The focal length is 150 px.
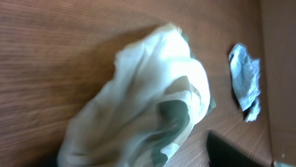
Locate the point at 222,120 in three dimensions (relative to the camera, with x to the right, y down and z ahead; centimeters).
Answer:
(15.1, 7.5, 30.3)

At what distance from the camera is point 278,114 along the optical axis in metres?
0.626

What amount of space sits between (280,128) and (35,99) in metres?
0.845

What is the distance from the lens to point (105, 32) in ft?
0.451

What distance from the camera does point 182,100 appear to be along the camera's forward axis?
0.121m

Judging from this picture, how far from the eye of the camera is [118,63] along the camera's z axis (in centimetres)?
12.9

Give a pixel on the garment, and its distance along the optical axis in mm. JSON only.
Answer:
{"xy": [148, 102], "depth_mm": 123}

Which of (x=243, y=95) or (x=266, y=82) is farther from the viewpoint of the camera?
(x=266, y=82)

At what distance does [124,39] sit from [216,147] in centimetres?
12.1

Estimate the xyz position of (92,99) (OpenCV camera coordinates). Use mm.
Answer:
(-47, 13, 125)

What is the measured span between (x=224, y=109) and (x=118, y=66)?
0.890 feet

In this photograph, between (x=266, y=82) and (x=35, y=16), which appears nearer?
(x=35, y=16)

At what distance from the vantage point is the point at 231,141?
330mm

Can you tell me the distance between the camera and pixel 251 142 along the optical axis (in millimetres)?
436

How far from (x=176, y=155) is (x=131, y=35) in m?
0.159

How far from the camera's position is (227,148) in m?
0.071

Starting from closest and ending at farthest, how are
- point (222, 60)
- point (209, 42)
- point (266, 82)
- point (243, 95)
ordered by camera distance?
point (209, 42), point (222, 60), point (243, 95), point (266, 82)

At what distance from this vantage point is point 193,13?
0.246 meters
